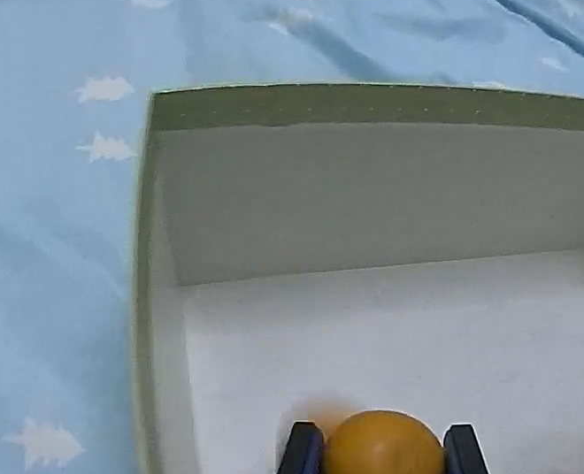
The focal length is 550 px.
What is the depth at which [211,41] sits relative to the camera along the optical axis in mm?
383

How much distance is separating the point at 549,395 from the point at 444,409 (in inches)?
2.17

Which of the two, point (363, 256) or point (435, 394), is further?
point (363, 256)

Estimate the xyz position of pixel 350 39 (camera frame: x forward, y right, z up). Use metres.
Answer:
(0.385, 0.039, 0.147)

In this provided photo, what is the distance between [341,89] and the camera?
0.578 ft

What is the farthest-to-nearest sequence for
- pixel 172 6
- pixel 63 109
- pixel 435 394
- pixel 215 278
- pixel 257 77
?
pixel 172 6 > pixel 257 77 > pixel 63 109 > pixel 215 278 > pixel 435 394

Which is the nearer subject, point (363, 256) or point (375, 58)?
point (363, 256)

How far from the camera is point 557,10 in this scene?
0.50 m

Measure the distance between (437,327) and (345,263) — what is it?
0.173 feet

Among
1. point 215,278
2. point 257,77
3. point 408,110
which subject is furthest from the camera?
point 257,77

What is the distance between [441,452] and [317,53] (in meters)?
0.33

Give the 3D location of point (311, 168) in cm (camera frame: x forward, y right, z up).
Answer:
(20.1, 0.7, 2.5)

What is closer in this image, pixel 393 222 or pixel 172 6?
pixel 393 222

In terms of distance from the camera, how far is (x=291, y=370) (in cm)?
22.7

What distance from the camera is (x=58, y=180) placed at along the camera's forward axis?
284 mm

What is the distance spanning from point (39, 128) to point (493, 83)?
31.4 cm

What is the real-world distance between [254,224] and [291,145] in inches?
1.74

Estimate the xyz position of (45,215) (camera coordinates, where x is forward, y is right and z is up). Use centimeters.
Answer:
(26.8, -13.0, 1.4)

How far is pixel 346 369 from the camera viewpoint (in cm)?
23.0

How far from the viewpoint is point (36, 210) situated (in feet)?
0.88

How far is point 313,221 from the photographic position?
0.23 meters

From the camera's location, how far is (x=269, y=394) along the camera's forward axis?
21.9 centimetres
